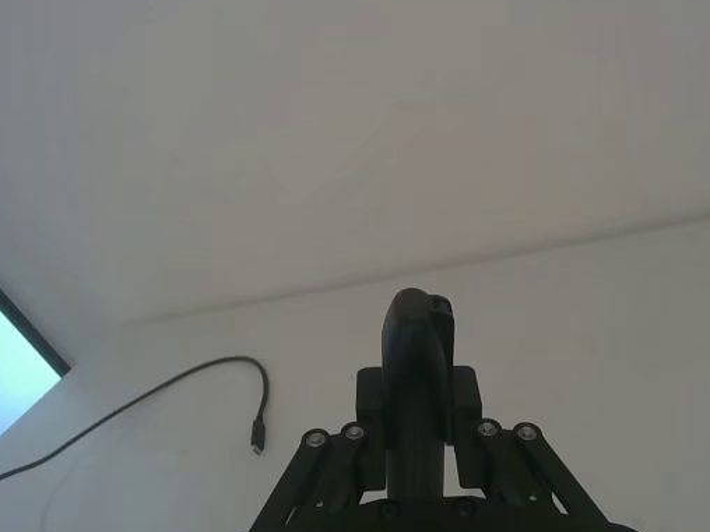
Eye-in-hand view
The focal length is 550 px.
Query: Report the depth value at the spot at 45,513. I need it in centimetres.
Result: 48.1 centimetres
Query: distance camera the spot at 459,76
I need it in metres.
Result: 0.469 metres
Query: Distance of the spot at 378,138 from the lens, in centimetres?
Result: 52.4 centimetres
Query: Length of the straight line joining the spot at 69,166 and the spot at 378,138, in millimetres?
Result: 363 millimetres
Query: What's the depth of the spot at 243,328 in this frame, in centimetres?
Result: 62.0 centimetres
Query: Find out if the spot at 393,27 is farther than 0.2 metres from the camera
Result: yes
